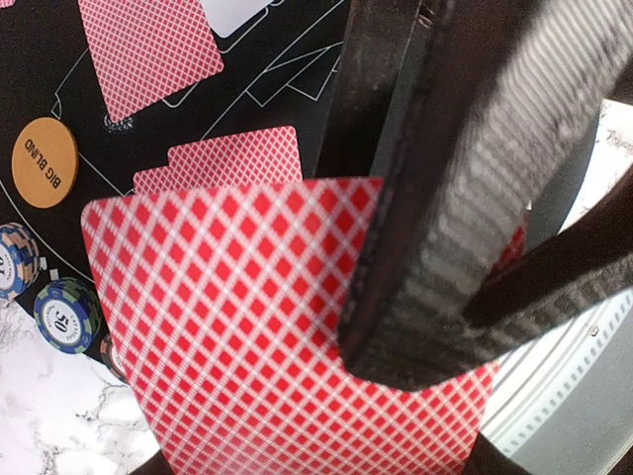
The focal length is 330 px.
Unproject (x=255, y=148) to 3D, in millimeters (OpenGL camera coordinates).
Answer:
(-32, 45, -152)

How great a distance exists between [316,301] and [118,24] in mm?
178

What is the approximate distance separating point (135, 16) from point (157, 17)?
0.013 meters

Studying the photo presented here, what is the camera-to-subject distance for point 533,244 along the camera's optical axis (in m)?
0.190

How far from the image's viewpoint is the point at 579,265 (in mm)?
33

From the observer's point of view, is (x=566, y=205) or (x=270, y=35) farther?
(x=566, y=205)

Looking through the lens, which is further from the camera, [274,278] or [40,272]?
[40,272]

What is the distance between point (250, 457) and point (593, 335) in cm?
32.5

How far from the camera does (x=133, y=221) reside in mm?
40

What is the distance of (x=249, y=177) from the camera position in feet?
0.508

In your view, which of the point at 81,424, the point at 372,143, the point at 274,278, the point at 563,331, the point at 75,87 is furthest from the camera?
the point at 563,331

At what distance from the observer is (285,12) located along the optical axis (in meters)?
0.137

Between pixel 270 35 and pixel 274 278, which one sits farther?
pixel 270 35

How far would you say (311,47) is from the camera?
0.143m

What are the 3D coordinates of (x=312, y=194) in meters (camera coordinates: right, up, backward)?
(-0.001, 0.006, -0.041)

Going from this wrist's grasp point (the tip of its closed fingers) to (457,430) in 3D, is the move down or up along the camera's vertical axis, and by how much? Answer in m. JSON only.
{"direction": "up", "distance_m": 0.017}

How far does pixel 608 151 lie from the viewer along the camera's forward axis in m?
0.186

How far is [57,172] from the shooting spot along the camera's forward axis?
134mm

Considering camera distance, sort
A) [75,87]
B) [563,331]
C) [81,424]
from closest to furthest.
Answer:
[75,87] < [81,424] < [563,331]

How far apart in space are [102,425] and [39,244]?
5.34 inches

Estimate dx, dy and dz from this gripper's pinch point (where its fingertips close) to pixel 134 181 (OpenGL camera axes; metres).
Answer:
(-0.095, 0.084, -0.053)

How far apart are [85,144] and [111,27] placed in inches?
2.51

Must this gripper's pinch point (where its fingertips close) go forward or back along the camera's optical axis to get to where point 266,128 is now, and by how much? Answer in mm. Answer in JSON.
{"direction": "forward", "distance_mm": 58}

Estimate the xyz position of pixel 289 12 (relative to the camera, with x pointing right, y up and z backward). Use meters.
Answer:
(-0.016, 0.114, -0.137)

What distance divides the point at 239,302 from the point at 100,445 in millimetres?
260

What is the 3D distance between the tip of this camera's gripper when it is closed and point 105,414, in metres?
0.188

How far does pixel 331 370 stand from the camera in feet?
0.156
